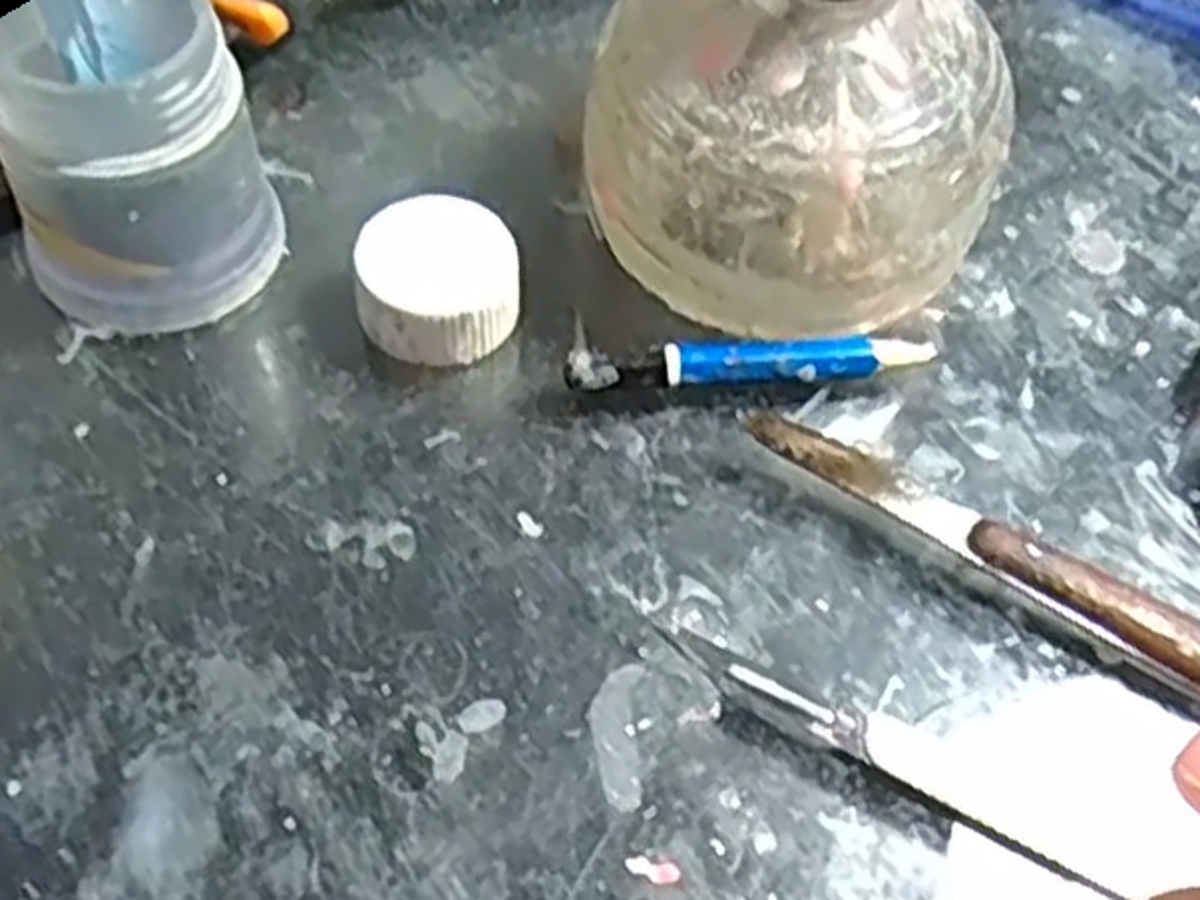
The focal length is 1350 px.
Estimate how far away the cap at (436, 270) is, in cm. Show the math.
Edges: (436, 193), (436, 369)
Real size ≈ 3.2 cm
Apparent size = 369 − 193 = 176 px
Depth = focal length × real size / apparent size = 1350 × 3.2 / 176 = 24.5 cm
